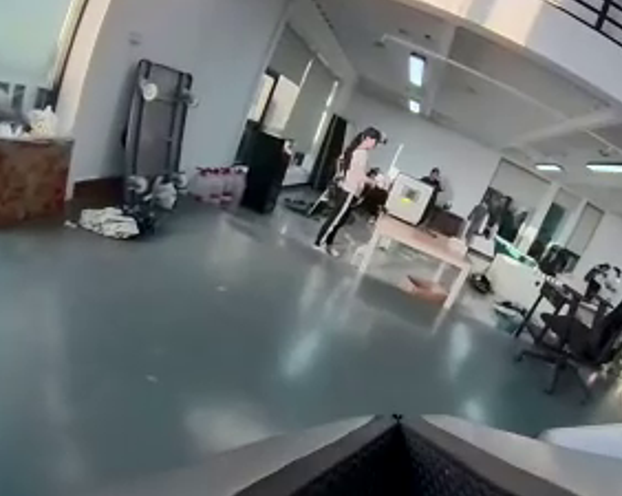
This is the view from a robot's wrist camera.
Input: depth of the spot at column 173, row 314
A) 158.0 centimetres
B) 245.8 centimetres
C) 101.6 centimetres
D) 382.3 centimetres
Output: A) 158.0 centimetres
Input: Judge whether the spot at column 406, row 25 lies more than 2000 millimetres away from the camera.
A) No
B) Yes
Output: B) Yes
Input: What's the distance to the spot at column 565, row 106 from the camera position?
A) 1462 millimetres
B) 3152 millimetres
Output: B) 3152 millimetres
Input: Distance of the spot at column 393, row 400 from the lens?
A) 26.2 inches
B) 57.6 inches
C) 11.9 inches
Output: B) 57.6 inches
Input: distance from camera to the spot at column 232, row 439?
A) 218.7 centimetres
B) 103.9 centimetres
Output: B) 103.9 centimetres
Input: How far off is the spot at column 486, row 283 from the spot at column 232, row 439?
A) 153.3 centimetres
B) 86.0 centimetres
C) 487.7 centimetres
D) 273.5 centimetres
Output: C) 487.7 centimetres
